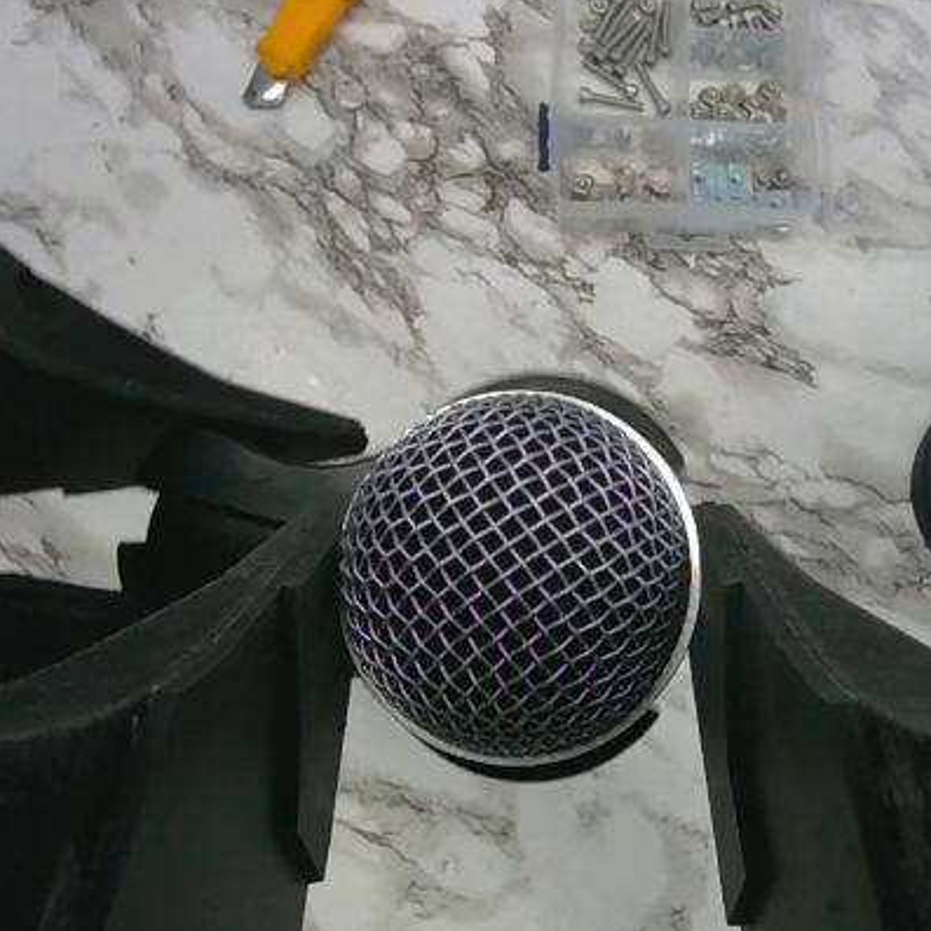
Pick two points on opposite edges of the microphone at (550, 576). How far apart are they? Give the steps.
Real size ≈ 4.8 cm
Endpoints: (341, 576), (700, 576)
Size in the image = 700 − 341 = 359 px
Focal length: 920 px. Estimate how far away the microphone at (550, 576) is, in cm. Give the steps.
Depth = focal length × real size / size in the image = 920 × 4.8 / 359 = 12.3 cm
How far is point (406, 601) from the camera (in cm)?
11.6
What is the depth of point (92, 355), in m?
0.154
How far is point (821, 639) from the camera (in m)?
0.088
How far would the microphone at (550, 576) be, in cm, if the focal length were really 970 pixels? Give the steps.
Depth = focal length × real size / size in the image = 970 × 4.8 / 359 = 13.0 cm
